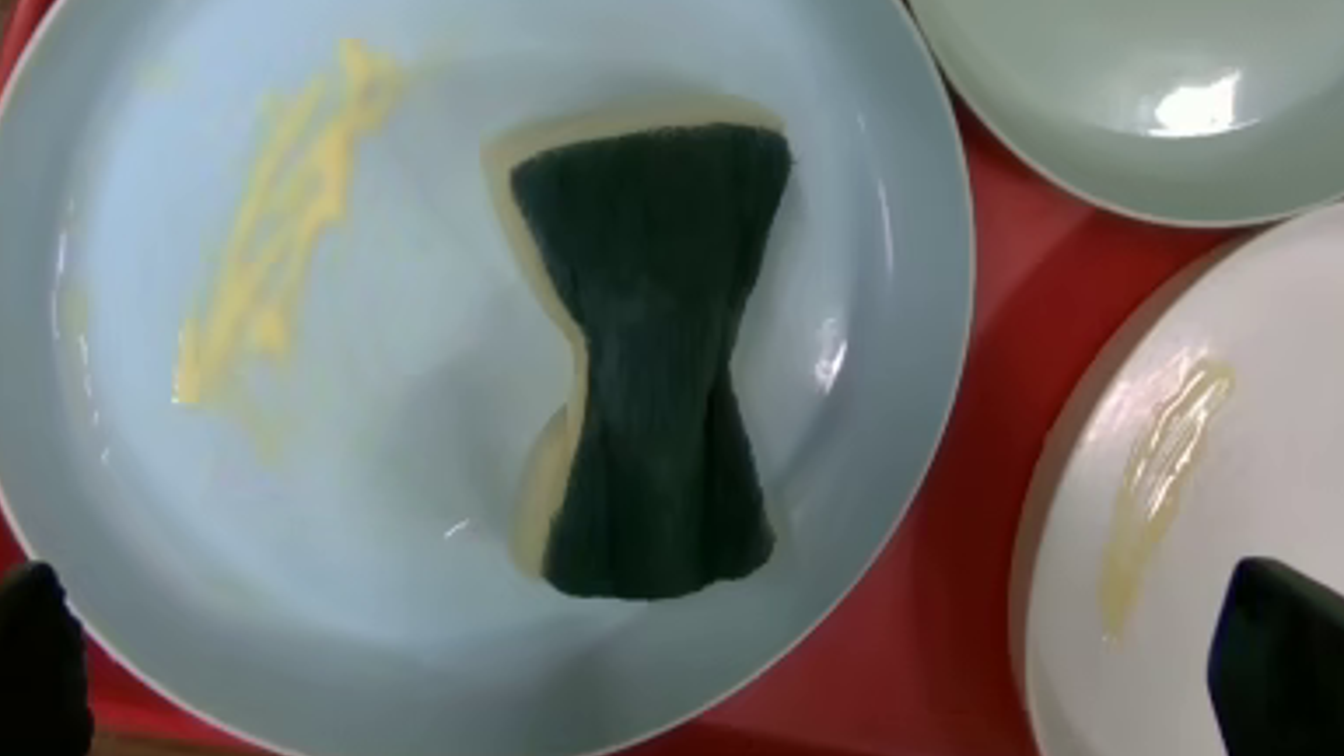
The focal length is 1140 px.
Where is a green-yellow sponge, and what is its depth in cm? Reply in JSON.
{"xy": [649, 404], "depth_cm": 20.3}
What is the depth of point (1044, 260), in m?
0.262
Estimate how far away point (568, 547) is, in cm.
20.3
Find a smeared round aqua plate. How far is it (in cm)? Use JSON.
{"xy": [229, 505], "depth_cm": 21.6}
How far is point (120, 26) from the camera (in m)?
0.189
